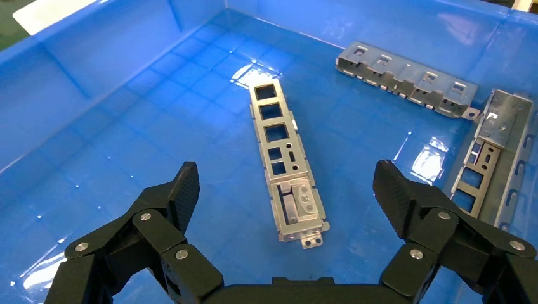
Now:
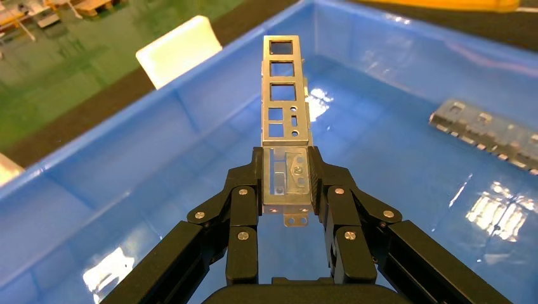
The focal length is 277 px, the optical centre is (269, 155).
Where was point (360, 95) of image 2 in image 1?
[269, 47]
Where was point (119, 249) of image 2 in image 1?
out of view
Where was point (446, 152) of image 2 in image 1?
[351, 96]
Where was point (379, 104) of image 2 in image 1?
[288, 54]
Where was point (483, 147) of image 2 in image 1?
[384, 88]
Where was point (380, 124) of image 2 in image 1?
[288, 74]
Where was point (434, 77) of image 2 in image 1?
[338, 21]
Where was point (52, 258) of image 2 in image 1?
out of view
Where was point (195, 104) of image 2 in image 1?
[77, 65]
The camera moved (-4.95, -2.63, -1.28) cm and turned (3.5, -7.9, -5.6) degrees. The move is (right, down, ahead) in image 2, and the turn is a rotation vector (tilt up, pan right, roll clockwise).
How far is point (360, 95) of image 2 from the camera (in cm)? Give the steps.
Same point in image 1: (269, 47)
Lens distortion: small
Without the rotation = (269, 47) rotated by (-3.5, 7.9, 5.6) degrees = (317, 67)
Shift in x = 317 - 360 = -43 px
Pixels from centre = 317 - 269 = 48 px
Depth = (focal length · move right - pixels from centre · move ahead) / shift = (277 · (-4.95) - 48 · (-1.28)) / (-43) = (-1371.15 - (-61.44)) / (-43) = -1309.71 / (-43) = 30.5 cm
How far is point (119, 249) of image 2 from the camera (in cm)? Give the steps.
Same point in image 1: out of view, so can't triangulate
Depth by eye ≈ 23.5 cm
